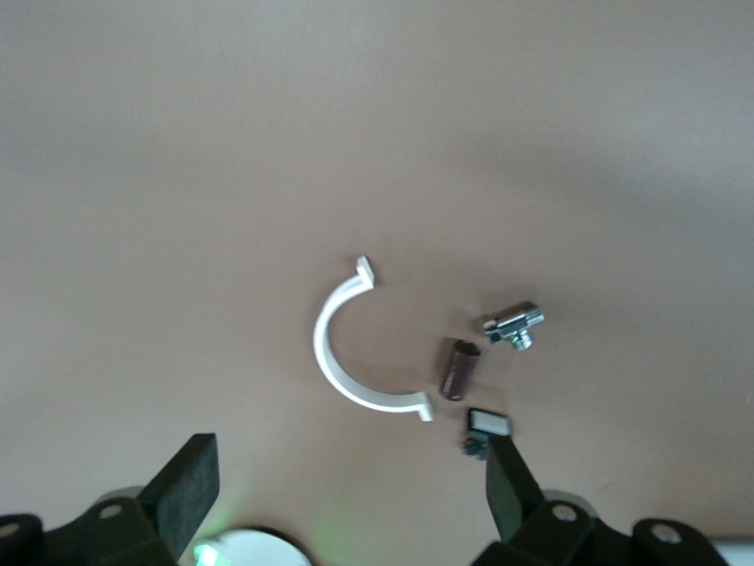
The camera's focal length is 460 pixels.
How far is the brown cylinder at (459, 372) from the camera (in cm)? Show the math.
Actual size ≈ 6.6 cm
Edge pixels: (451, 400), (469, 342)
Size in pixels = √((469 − 451)² + (400 − 342)²) = 61 px
Depth = focal length × actual size ÷ size in pixels = 460 × 6.6 ÷ 61 = 49.8 cm
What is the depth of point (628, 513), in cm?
56.9
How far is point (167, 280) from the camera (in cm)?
50.2
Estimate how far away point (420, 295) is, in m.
0.478
